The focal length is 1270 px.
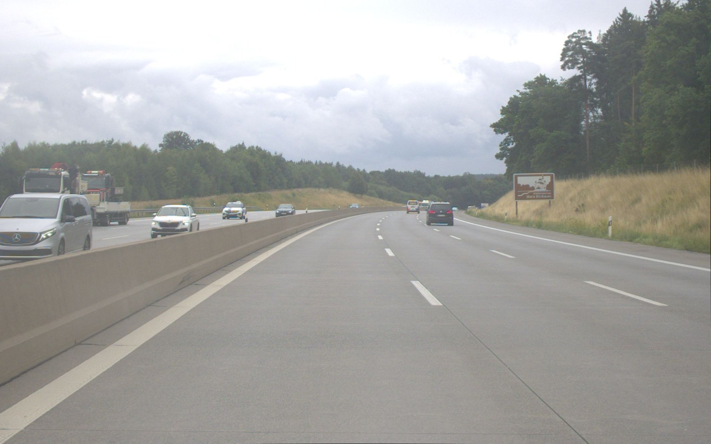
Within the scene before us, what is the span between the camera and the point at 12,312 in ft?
35.4

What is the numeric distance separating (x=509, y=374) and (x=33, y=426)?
4.55m

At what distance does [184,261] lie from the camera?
21.8m

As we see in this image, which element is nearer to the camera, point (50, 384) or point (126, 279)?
point (50, 384)

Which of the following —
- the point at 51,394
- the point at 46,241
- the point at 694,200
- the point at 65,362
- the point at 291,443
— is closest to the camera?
the point at 291,443

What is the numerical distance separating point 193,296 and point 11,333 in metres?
9.50

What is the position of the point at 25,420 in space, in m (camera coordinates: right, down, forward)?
(-2.27, 1.40, 8.80)

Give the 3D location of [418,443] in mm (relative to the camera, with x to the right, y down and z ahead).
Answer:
(415, 1436, 8103)

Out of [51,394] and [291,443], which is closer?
[291,443]

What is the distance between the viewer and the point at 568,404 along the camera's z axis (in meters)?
9.77

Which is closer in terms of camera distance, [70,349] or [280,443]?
[280,443]

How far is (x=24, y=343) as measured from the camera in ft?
35.9

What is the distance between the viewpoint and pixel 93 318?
45.1 ft

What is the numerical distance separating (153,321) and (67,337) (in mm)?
3715

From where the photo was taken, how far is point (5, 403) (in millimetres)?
9499

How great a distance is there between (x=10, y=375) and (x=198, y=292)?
10.9 meters

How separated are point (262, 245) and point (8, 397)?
94.5 feet

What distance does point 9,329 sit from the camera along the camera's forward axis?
10674 mm

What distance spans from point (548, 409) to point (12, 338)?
450cm

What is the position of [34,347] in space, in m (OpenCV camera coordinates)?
(-2.81, 1.14, 11.20)

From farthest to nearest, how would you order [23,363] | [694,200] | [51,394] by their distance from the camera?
[694,200] → [23,363] → [51,394]

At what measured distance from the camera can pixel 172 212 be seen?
58.8 m

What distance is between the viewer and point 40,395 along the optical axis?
999 centimetres
